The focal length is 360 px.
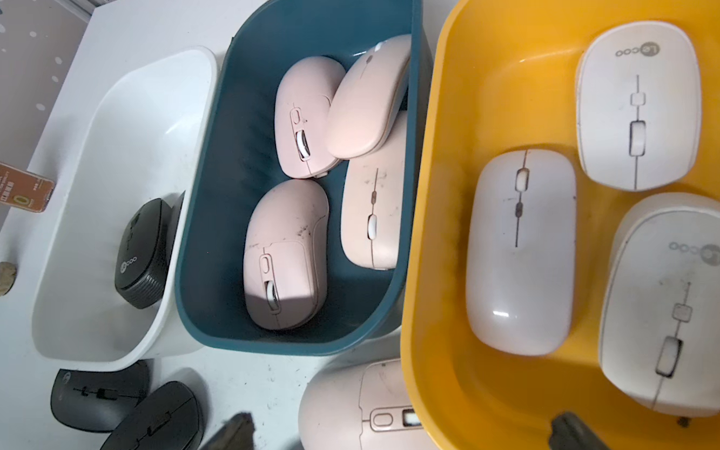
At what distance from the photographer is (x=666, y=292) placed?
14.7 centimetres

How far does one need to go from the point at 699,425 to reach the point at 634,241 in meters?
0.08

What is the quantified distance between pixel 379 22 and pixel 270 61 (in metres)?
0.10

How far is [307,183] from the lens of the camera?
28.4 cm

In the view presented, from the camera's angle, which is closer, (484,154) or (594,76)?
(594,76)

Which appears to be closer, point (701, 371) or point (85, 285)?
point (701, 371)

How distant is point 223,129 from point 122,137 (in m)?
0.16

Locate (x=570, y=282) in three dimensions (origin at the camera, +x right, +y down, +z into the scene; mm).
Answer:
(107, 27, 173)

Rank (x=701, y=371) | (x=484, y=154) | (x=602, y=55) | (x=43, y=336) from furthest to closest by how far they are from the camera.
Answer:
(x=43, y=336), (x=484, y=154), (x=602, y=55), (x=701, y=371)

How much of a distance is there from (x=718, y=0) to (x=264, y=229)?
0.29m

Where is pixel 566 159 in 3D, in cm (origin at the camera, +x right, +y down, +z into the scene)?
(12.0, -3.5, 19.6)

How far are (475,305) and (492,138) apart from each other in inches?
4.26

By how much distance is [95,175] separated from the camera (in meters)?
0.37

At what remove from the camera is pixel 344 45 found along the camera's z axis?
0.31 m

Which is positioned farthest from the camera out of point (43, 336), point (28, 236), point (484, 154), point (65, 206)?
point (28, 236)

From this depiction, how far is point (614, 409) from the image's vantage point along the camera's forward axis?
0.546ft

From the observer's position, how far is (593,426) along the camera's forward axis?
0.17m

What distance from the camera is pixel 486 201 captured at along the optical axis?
0.673 ft

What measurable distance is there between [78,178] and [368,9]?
11.45 inches

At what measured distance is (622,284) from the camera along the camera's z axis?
158 millimetres

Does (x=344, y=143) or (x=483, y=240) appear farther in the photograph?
(x=344, y=143)

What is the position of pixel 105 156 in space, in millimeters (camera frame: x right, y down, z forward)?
(-237, -60, 375)

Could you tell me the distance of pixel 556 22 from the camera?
21.3 cm
